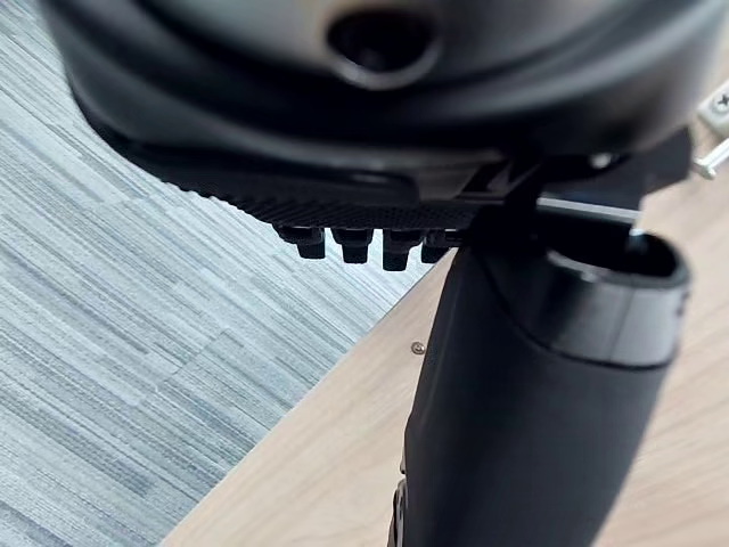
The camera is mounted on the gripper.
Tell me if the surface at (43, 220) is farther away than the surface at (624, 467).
yes
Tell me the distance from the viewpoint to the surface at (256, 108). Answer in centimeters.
Estimated at 4.6 cm.
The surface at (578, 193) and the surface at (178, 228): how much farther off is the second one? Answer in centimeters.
The surface at (178, 228) is farther by 96.6 cm.
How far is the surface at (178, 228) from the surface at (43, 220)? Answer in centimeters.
They're about 29.5 cm apart.
